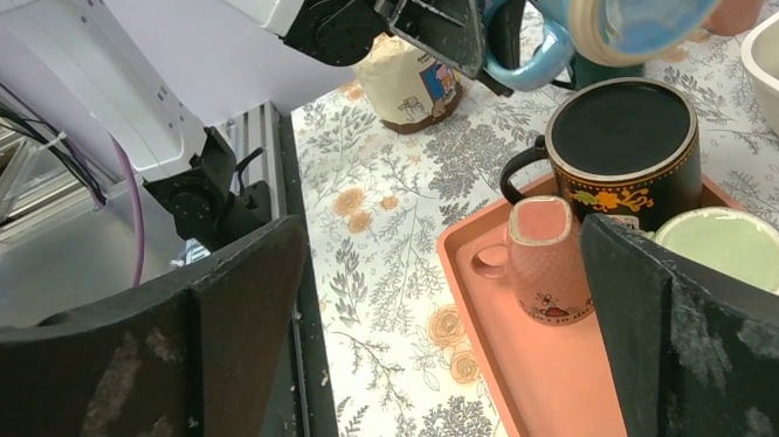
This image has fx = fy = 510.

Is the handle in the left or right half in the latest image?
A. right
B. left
A

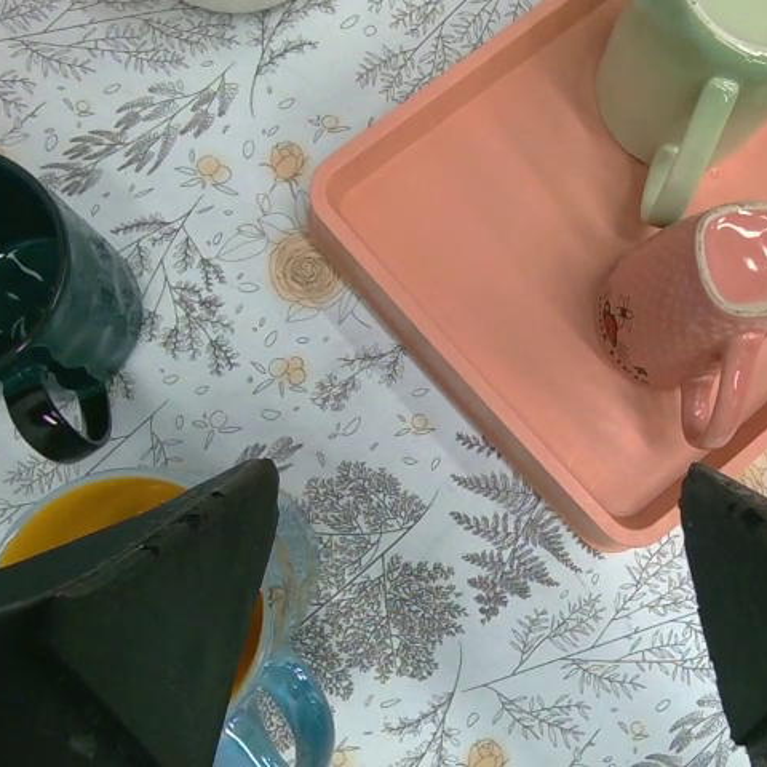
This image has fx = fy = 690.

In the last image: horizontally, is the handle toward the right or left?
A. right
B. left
A

